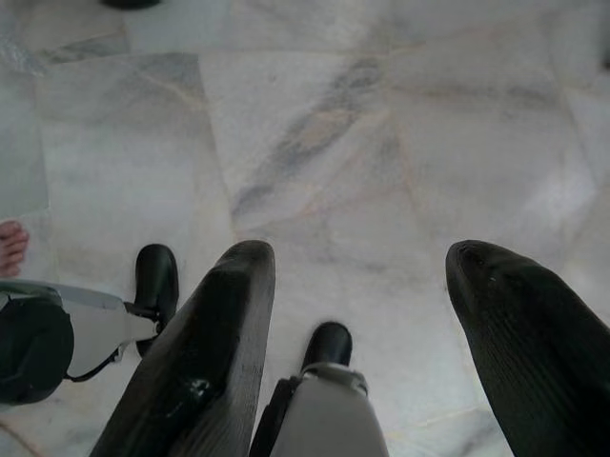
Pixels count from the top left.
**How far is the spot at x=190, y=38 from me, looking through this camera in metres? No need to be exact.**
0.72

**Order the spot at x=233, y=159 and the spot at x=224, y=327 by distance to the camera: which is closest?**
spot at x=224, y=327

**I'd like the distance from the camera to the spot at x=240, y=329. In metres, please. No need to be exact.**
0.06

